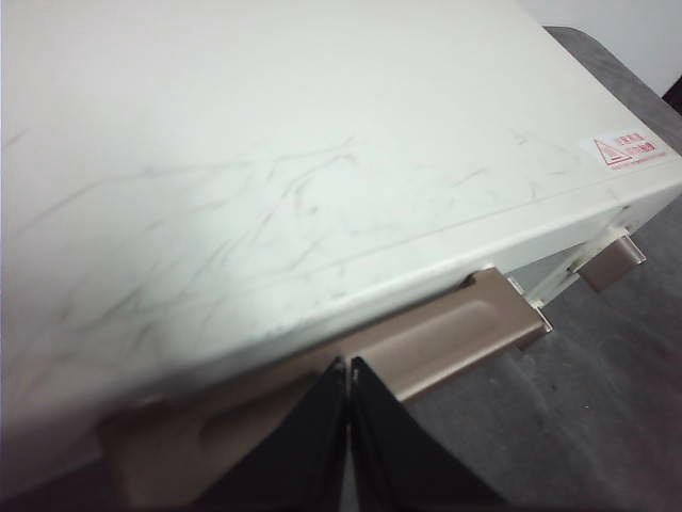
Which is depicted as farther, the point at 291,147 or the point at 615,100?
the point at 615,100

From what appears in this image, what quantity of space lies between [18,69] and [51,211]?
58 millimetres

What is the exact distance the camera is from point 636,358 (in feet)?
1.448

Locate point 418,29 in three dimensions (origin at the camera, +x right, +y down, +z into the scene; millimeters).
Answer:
(34, -111, 238)

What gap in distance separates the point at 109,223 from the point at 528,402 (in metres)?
0.345

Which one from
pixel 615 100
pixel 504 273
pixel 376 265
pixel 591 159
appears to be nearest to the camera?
pixel 376 265

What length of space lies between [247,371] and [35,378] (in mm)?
47

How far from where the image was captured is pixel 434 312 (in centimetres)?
15.4

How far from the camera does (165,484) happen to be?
0.104 metres

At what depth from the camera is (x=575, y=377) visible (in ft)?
1.336

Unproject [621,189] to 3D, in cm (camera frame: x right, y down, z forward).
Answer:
(11.6, -2.9, 20.7)

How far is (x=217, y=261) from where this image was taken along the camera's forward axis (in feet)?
0.415

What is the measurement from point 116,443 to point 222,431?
0.022 m

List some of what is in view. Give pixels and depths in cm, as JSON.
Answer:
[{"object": "steamer", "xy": [268, 181], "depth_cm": 14.9}]

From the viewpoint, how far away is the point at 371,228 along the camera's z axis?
15.0cm

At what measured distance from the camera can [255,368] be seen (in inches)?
5.00

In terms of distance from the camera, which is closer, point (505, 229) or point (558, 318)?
point (505, 229)

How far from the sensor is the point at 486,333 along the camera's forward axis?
0.505ft
